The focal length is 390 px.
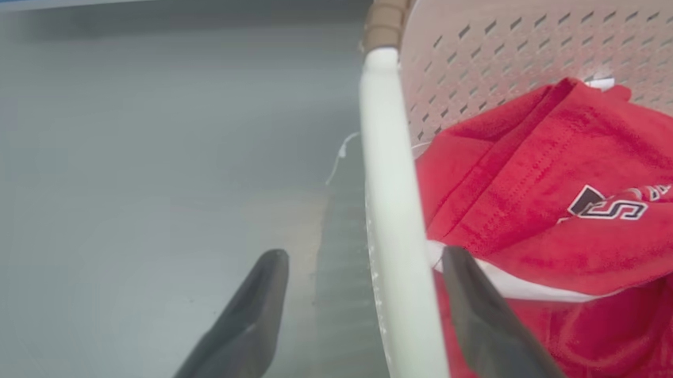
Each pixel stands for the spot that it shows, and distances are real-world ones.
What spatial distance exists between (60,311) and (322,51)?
240mm

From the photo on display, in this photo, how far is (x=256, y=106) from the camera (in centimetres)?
28.1

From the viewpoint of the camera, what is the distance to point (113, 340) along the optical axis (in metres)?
0.231

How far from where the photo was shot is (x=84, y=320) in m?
0.234

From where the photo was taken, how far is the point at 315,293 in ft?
0.763

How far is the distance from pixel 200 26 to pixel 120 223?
0.147m

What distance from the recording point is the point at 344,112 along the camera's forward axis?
28.3 centimetres

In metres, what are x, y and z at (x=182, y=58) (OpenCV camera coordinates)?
(-0.105, -0.089, 0.285)

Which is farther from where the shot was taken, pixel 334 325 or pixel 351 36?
pixel 351 36

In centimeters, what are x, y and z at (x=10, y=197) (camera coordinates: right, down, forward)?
(-20.1, 0.6, 25.1)

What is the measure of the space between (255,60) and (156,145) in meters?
0.090

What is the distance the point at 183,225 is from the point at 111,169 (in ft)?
0.192

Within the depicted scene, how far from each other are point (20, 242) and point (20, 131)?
72mm

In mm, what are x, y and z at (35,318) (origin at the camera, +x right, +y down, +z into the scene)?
(-178, 77, 232)

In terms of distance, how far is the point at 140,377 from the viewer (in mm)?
226

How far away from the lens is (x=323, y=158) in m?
0.273

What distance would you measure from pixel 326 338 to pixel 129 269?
0.129m

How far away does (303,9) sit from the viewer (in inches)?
11.89

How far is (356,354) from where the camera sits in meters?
0.221

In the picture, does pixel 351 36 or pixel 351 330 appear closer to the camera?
pixel 351 330
